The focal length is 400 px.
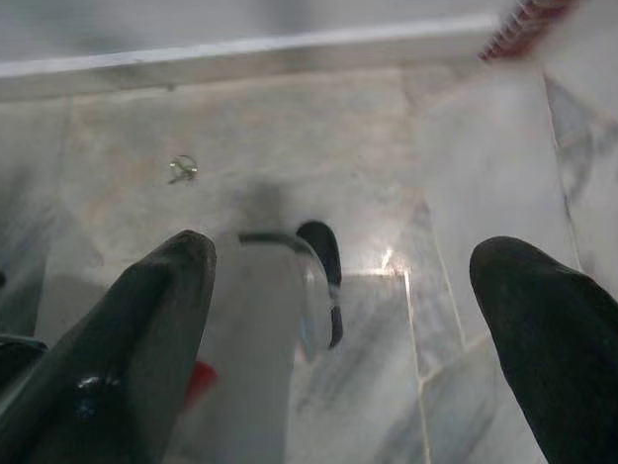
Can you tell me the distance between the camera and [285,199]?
0.642m

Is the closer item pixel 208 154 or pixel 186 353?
pixel 186 353

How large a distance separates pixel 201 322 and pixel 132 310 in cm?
3.2

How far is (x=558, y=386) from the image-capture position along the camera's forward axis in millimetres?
69

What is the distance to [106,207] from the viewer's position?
66.2 cm

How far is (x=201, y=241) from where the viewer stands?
3.79 inches

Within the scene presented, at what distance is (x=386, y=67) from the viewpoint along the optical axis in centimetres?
63.5

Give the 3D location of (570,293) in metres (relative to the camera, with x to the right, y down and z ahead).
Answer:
(0.046, 0.011, 0.070)

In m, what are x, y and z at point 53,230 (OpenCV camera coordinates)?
(-0.425, -0.003, 0.668)

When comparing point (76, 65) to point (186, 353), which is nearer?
point (186, 353)

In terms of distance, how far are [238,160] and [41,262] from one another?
37.3cm

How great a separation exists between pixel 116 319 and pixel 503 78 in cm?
70.0

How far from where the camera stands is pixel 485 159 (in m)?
0.624

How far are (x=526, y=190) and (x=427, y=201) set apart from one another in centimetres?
15.3

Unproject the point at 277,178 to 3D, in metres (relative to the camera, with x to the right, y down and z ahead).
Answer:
(-0.051, -0.085, 0.643)

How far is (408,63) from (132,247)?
53.3 centimetres

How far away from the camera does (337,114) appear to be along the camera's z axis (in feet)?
2.096

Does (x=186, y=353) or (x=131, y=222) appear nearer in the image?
(x=186, y=353)

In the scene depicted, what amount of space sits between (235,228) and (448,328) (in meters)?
0.369

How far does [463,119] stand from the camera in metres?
0.627

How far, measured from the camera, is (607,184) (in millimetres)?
613
